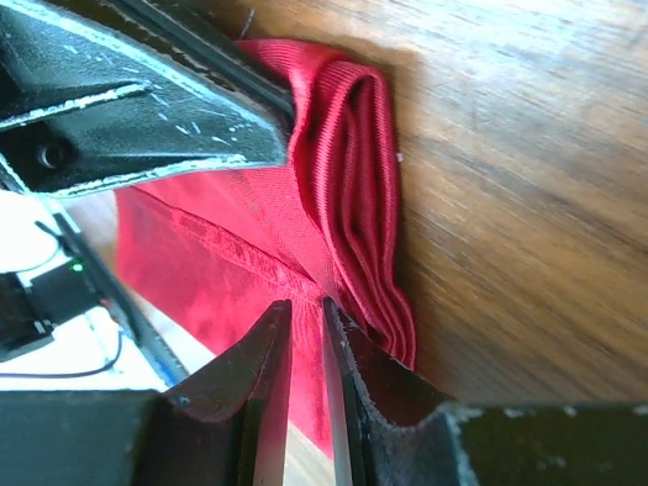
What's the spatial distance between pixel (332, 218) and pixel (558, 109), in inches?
2
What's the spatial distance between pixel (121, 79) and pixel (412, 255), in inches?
3
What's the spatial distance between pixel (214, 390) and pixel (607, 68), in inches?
3
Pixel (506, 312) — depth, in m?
0.10
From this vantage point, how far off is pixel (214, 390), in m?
0.08
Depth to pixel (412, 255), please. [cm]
12
